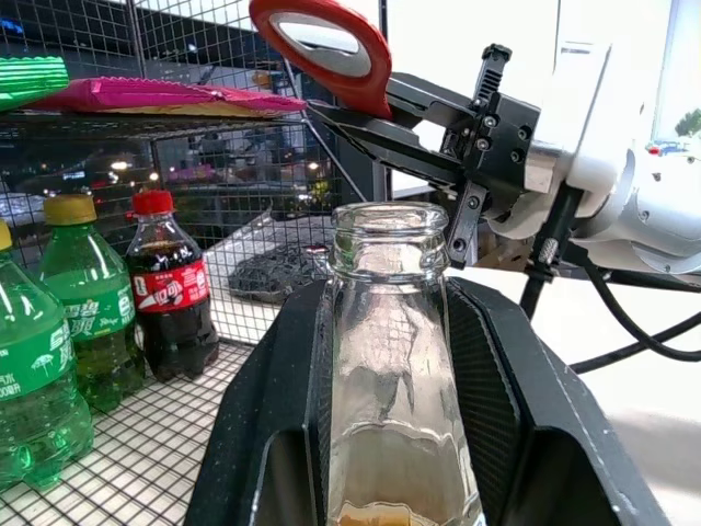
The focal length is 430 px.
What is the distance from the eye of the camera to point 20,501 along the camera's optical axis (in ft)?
0.821

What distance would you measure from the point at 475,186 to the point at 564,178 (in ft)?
0.103

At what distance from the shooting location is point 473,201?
6.77 inches

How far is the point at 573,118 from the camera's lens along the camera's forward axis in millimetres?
146

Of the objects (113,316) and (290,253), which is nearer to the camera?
(113,316)

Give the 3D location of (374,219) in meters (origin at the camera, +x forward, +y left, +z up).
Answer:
(0.092, -0.005, 0.009)

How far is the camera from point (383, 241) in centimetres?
9.0

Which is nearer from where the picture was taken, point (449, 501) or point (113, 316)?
point (449, 501)

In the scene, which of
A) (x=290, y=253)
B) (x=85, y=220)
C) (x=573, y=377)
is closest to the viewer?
(x=573, y=377)

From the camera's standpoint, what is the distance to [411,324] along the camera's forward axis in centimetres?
8.7

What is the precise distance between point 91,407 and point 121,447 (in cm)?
5.6

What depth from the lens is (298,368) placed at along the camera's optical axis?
0.065 metres

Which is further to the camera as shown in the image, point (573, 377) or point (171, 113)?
point (171, 113)

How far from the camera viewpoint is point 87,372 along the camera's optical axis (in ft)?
1.034

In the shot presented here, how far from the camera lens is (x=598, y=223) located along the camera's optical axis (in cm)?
18.7

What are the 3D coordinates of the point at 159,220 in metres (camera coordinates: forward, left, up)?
(0.349, 0.154, 0.034)

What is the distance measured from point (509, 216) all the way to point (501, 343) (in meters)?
0.140

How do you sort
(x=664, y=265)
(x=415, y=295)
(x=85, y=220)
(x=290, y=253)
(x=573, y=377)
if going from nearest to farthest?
(x=573, y=377) < (x=415, y=295) < (x=664, y=265) < (x=85, y=220) < (x=290, y=253)

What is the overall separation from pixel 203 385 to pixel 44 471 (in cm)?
12.0

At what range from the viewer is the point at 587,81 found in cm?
14.5

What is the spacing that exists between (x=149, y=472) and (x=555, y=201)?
27.2 cm

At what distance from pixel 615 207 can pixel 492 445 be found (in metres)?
0.155

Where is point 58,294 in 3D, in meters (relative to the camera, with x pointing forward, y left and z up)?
(0.296, 0.201, -0.022)
